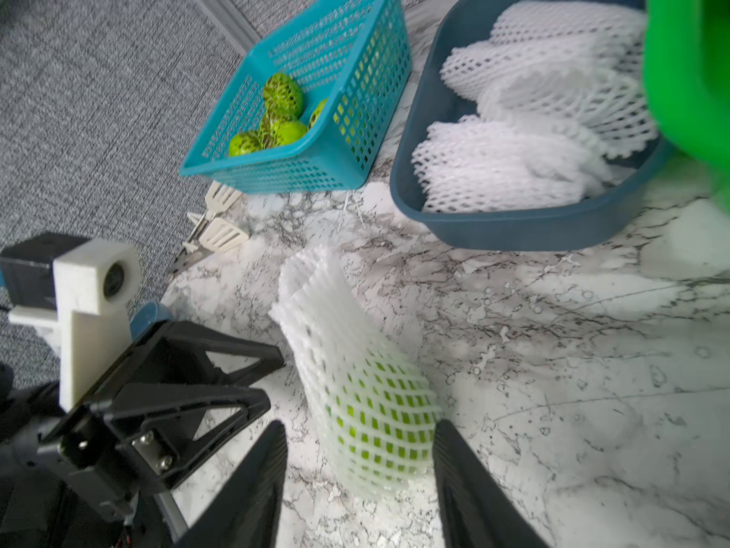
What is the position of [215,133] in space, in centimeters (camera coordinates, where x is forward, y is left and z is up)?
(52.7, 26.1, 22.9)

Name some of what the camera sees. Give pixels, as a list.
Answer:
- net (364, 398)

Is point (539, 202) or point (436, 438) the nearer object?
point (436, 438)

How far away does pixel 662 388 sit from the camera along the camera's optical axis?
163 mm

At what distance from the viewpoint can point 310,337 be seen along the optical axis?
12.8 centimetres

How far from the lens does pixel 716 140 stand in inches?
4.57

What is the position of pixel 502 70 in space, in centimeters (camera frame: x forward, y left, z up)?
(23.0, -10.5, 14.5)

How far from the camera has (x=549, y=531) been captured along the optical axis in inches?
6.57

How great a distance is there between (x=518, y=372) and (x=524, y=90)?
17.5cm

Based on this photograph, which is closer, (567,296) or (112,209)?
(567,296)

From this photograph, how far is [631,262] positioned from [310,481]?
0.918ft

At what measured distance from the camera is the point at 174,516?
13.06 inches

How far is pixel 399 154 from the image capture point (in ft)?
0.828

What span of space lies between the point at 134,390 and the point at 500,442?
0.219m

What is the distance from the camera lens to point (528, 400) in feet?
0.641

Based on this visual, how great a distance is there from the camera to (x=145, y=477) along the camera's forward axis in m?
0.181

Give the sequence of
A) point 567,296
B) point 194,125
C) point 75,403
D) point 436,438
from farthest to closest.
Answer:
1. point 194,125
2. point 567,296
3. point 75,403
4. point 436,438

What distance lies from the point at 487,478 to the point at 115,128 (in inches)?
31.08
